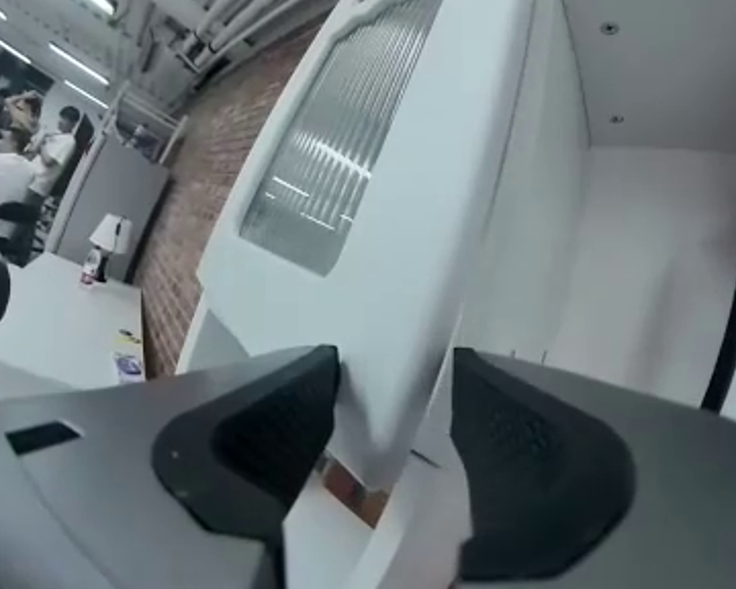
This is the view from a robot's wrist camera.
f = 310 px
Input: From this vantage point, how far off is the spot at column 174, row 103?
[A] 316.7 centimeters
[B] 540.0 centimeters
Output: [A] 316.7 centimeters
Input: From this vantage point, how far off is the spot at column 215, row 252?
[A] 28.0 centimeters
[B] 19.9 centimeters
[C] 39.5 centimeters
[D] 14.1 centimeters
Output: [A] 28.0 centimeters
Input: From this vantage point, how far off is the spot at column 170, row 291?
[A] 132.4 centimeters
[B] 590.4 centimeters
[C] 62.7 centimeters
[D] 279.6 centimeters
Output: [A] 132.4 centimeters
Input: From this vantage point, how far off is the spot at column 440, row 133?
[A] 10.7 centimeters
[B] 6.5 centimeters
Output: [A] 10.7 centimeters
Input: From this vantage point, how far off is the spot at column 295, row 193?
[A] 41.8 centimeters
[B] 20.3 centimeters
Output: [B] 20.3 centimeters
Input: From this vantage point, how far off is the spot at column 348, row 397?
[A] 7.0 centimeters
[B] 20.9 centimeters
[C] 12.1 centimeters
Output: [C] 12.1 centimeters
